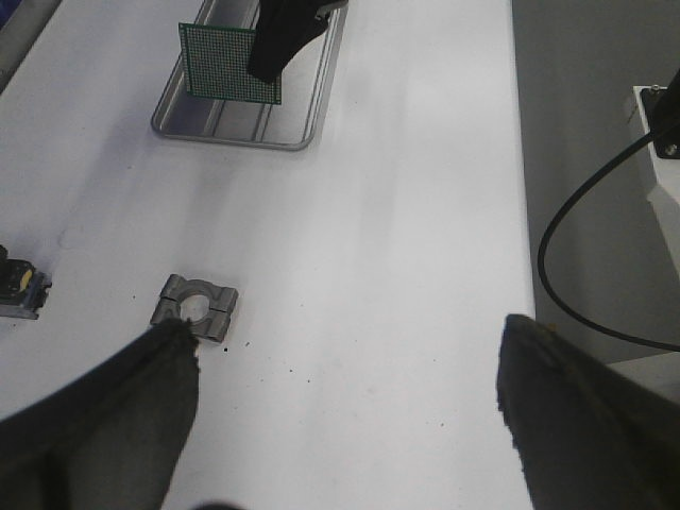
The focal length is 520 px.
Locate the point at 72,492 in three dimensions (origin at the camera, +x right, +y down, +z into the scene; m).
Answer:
(-0.036, 0.035, 0.071)

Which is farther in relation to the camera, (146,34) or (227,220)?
(146,34)

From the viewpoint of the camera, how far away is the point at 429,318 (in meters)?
0.37

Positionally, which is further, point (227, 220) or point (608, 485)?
point (227, 220)

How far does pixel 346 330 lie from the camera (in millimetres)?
370

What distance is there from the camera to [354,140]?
46.7 centimetres

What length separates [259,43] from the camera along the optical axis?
38.6 centimetres

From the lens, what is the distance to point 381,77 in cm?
51.0

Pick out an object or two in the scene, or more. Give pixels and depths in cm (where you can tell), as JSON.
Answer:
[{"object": "tray", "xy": [175, 121], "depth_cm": 47.7}, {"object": "grey metal clamp block", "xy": [193, 308], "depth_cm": 37.8}, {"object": "board", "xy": [228, 63], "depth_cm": 42.2}, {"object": "black cable", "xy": [541, 256]}]

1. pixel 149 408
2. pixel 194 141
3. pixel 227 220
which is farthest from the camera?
pixel 194 141

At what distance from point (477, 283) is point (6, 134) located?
432 mm

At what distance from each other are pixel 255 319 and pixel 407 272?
0.12 metres

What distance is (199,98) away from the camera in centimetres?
49.5

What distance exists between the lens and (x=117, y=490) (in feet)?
0.27

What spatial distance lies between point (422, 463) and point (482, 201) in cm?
20.8

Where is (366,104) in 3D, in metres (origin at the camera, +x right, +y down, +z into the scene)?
(0.024, -0.119, 0.491)

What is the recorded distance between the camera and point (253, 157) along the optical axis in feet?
1.50

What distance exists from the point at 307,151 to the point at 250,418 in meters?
0.23
